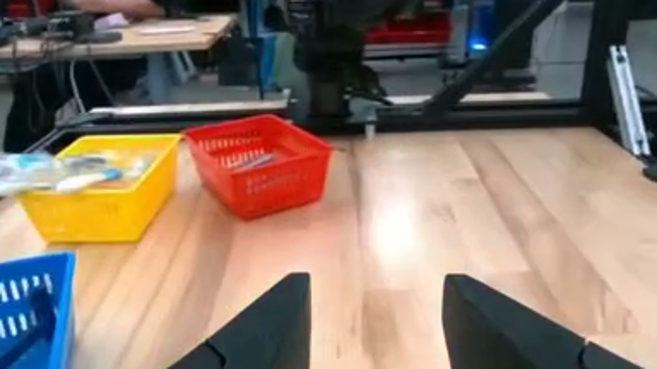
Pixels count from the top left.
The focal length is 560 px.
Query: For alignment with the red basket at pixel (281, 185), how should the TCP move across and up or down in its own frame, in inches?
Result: left 2.3, then down 4.2
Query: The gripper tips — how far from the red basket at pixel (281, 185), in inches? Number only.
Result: 16.7
